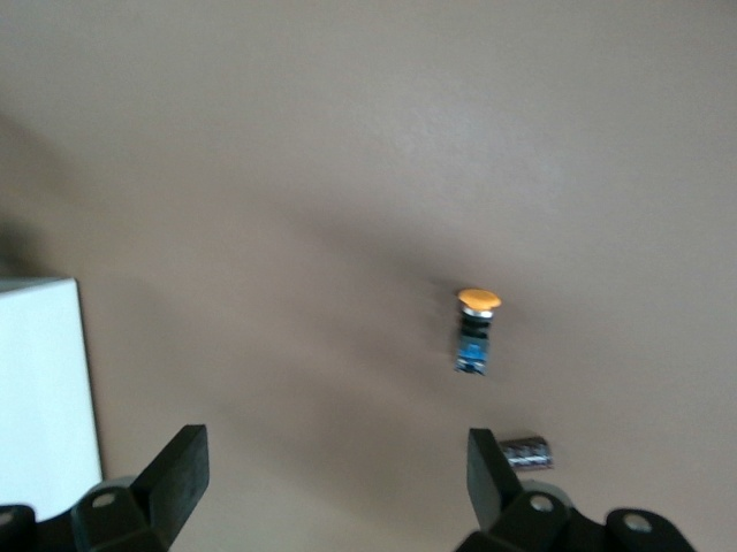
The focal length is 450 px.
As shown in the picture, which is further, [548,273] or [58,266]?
[58,266]

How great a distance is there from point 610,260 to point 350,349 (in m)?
0.283

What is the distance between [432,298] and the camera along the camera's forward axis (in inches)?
18.55

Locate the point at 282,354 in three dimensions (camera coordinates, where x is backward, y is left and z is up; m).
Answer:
(-0.511, 0.102, -0.088)

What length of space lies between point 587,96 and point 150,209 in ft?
1.539

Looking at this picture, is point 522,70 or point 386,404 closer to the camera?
point 522,70

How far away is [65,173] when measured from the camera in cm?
50.8

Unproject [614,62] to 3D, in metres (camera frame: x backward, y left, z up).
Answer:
(-0.402, -0.221, 0.197)

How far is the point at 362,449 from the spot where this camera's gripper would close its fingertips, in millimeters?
381

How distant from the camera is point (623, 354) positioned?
45.2 cm

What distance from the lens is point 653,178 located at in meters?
0.416

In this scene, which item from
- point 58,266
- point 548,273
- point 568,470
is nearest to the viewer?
point 548,273

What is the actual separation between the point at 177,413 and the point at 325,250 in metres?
0.283

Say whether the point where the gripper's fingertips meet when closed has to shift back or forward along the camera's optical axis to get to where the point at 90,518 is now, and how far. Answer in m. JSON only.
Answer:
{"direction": "back", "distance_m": 0.059}

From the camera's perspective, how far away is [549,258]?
44.5 cm

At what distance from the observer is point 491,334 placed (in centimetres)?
46.9

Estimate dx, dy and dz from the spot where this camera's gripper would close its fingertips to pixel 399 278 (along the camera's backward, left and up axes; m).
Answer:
(-0.309, -0.040, 0.059)

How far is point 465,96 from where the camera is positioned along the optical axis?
1.402ft

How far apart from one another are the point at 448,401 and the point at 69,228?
1.587ft

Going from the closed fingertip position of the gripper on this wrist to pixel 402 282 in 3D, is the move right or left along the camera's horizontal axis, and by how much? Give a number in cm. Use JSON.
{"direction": "right", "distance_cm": 4.4}

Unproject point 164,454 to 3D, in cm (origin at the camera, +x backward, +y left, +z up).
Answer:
(-12.9, 6.0, -5.2)

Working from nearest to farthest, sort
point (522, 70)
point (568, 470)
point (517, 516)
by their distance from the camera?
point (517, 516) → point (522, 70) → point (568, 470)

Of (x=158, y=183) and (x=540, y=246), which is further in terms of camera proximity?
(x=158, y=183)

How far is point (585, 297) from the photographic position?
17.59 inches

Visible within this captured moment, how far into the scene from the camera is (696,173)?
1.344 feet

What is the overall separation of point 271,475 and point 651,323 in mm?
460

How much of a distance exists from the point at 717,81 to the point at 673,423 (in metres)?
0.333
